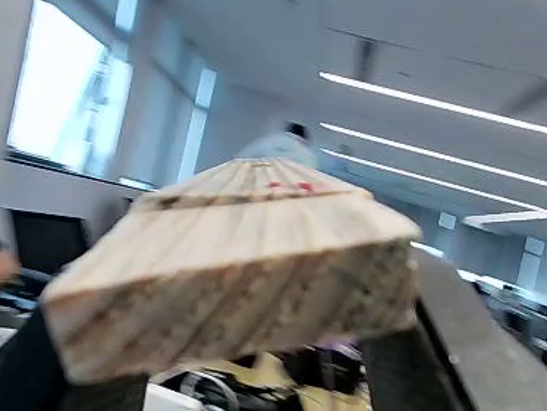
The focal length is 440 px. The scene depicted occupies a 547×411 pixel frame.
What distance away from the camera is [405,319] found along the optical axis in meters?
0.061

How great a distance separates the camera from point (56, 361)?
0.058m

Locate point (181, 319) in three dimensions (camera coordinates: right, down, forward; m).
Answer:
(-0.012, 0.014, 0.056)

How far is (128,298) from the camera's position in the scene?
2.13 inches

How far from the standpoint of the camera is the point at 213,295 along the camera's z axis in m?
0.056

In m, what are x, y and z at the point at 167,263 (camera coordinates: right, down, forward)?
(-0.014, 0.008, 0.057)

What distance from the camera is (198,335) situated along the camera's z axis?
0.057 meters

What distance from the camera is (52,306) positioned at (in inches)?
2.11

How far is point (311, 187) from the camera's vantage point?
7.9cm

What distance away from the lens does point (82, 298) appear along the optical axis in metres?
0.054

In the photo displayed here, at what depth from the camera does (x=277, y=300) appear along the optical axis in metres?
0.057

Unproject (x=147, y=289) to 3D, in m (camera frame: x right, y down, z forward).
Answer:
(-0.016, 0.010, 0.054)
